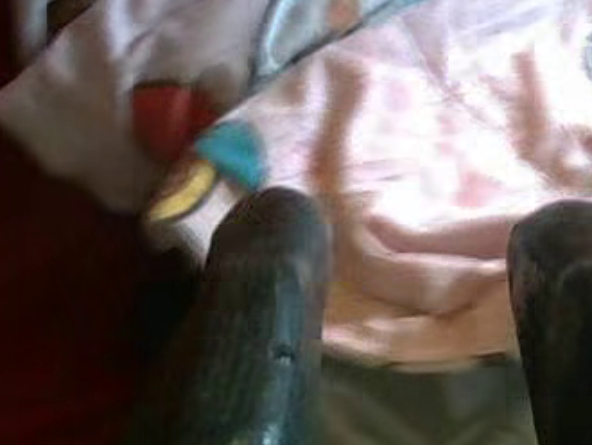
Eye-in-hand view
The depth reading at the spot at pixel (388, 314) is 38.7 cm.
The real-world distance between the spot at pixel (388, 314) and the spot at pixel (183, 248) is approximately 12.1 cm.
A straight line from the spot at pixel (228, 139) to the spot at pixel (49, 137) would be 12.3 cm long.
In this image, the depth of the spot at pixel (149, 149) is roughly 46.9 cm.
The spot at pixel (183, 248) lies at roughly 41.4 cm from the camera.
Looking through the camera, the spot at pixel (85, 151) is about 47.4 cm away.
